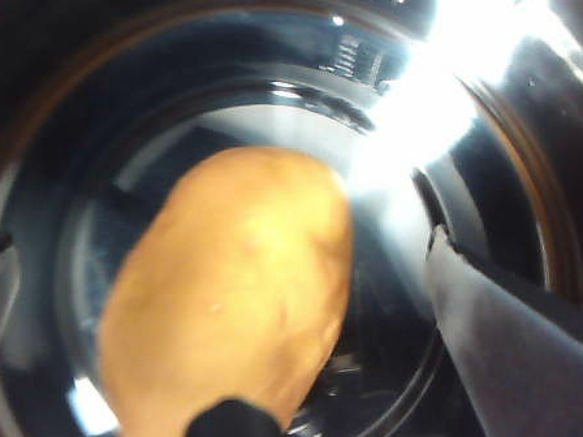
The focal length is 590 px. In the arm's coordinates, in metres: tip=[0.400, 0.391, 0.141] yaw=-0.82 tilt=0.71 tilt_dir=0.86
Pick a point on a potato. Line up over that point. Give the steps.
Potato: at (233, 294)
Where the gripper would land: (226, 254)
Error right in the image: about 0.002 m
Error up in the image: about -0.010 m
Image right, in the arm's axes = (cos(yaw), sin(yaw)) = (cos(-0.82), sin(-0.82)) = (0.682, -0.731)
Image up, in the arm's axes = (-sin(yaw), cos(yaw)) = (0.731, 0.682)
Move = error right * image right + error up * image up = 0.002 * (0.682, -0.731) + (-0.010) * (0.731, 0.682) = (-0.006, -0.008) m
Goal = tip + move = (0.400, 0.391) + (-0.006, -0.008) = (0.394, 0.383) m
Distance to move = sqrt((-0.006)^2 + (-0.008)^2) = 0.010 m
Already lined up (within 0.02 m)? 0.010 < 0.02, so yes
